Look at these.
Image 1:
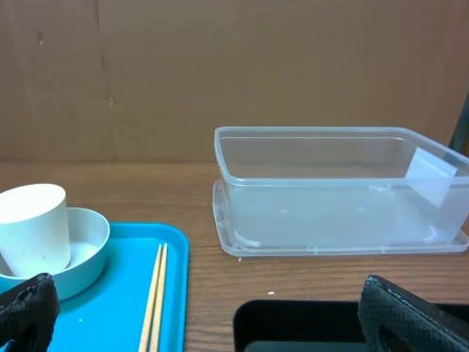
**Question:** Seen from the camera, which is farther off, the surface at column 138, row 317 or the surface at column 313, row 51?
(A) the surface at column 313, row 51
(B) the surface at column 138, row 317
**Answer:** (A)

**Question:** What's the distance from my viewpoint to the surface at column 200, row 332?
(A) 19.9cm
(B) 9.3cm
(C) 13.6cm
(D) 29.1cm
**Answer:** (D)

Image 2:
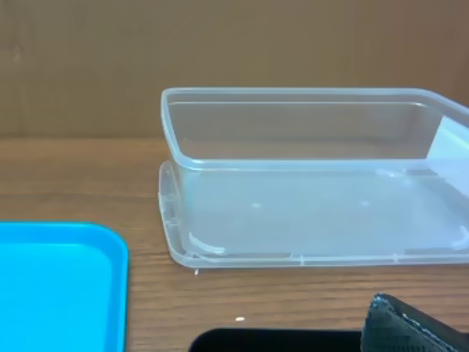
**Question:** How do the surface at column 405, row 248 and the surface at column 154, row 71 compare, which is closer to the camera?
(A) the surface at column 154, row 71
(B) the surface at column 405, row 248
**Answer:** (B)

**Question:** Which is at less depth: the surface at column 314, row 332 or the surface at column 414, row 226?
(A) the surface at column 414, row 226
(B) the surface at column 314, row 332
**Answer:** (B)

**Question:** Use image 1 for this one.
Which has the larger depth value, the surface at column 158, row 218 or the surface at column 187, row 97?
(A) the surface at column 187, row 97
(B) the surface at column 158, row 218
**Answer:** (A)

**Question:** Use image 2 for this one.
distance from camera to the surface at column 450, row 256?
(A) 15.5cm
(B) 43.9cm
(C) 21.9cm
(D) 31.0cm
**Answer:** (B)

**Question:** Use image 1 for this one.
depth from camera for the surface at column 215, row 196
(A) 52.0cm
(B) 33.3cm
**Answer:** (A)

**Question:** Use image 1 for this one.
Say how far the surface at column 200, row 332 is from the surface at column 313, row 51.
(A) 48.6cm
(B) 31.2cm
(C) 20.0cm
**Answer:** (A)

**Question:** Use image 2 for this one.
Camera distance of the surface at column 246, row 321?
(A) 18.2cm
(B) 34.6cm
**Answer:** (B)

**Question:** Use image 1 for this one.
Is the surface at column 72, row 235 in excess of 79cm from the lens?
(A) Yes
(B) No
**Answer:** (B)

